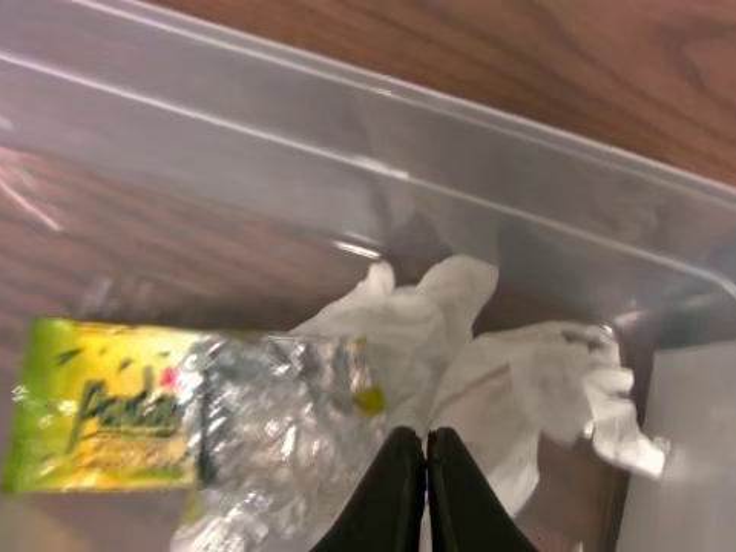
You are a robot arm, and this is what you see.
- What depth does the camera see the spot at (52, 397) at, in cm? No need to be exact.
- 16 cm
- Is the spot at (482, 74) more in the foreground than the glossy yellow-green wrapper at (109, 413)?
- no
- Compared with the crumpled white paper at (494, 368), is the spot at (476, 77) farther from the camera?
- yes
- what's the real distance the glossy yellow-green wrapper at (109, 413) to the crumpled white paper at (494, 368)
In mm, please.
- 119 mm
